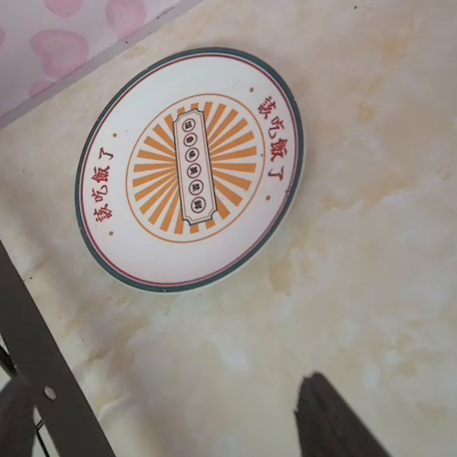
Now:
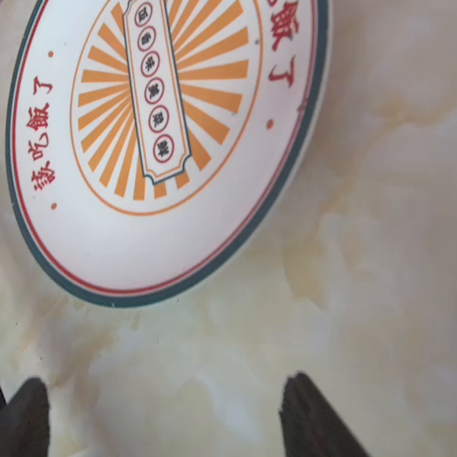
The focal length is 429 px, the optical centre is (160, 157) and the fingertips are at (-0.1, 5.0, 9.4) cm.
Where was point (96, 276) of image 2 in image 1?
[145, 275]
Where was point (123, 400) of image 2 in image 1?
[154, 359]
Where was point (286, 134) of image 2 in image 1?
[277, 205]
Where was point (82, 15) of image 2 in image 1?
[141, 116]
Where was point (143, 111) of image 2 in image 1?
[185, 181]
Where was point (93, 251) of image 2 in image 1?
[143, 261]
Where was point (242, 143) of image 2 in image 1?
[250, 207]
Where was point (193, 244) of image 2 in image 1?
[215, 260]
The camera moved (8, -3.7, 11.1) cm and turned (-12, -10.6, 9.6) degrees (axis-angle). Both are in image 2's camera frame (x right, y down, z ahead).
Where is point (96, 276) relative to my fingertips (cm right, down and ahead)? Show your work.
Match in image 1: (145, 275)
Lens distortion: small
Without the rotation = (145, 275) rotated by (12, 10.6, -9.6) degrees = (236, 178)
Parallax in x = 236 - 96 = 140 px
Pixels from centre = 236 - 160 = 76 px
Depth = (focal length * move right - pixels from centre * move ahead) / parallax = (429 * 8 - 76 * 11.1) / 140 = (3432 - 843.6) / 140 = 2588.4 / 140 = 18.5 cm
Right of the camera ≈ -2.7 cm
Down from the camera ≈ 4.8 cm
From the fingertips = (right, down, depth) - fingertips = (-2.7, 4.8, 18.5) - (-0.1, 5.0, 9.4) = (-2.6, -0.2, 9.1) cm
Between the fingers? no
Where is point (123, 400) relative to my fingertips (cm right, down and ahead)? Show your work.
Match in image 1: (154, 359)
Lens distortion: small
Without the rotation = (154, 359) rotated by (12, 10.6, -9.6) degrees = (257, 253)
Parallax in y = 253 - 400 = -147 px
Pixels from centre = 253 - 157 = 96 px
Depth = (focal length * move down - pixels from centre * move ahead) / parallax = (429 * (-3.7) - 96 * 11.1) / (-147) = (-1587.3 - 1065.6) / (-147) = -2652.9 / (-147) = 18.0 cm
Right of the camera ≈ -1.6 cm
Down from the camera ≈ 9.5 cm
From the fingertips = (right, down, depth) - fingertips = (-1.6, 9.5, 18.0) - (-0.1, 5.0, 9.4) = (-1.5, 4.5, 8.6) cm
Between the fingers? no
